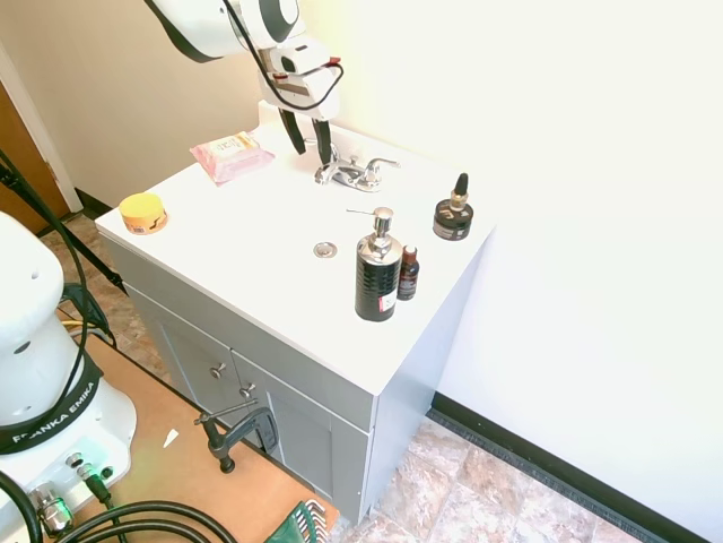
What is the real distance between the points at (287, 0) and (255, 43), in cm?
7.3
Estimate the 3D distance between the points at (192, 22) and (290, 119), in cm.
26.7
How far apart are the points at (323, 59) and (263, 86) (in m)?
0.179
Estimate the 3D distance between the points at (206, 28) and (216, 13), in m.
0.026
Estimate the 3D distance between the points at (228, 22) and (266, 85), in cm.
22.3
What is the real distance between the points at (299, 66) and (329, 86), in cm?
5.7
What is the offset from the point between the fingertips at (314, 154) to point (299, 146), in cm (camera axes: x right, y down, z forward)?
-3.1, -2.0, 1.8
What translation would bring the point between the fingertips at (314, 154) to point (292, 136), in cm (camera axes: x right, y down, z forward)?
-4.5, -3.7, 0.4
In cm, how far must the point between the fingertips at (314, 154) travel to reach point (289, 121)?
7.6
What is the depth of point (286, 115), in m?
0.847
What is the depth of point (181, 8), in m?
0.596
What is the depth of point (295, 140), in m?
0.878
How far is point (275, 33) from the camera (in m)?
0.618
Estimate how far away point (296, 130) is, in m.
0.870
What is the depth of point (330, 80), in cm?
71.9
